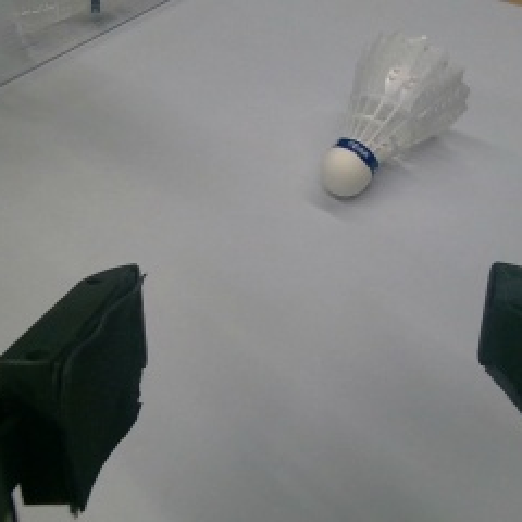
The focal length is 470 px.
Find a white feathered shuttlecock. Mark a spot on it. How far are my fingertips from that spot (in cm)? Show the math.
Where the fingertips would meet: at (311, 288), depth ~ 11.2 cm
White feathered shuttlecock: at (409, 92), depth ~ 22.7 cm
Ahead = object depth - fingertip depth = 22.7 - 11.2 = 11.5 cm
Right of the fingertips ~ 5.7 cm
Down from the fingertips ~ -8.8 cm
Distance = sqrt(ahead**2 + right**2 + down**2) = sqrt(11.5**2 + 5.7**2 + (-8.8)**2) = 15.6 cm
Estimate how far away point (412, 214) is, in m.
0.235
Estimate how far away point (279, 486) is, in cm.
16.0
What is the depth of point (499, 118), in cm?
27.9
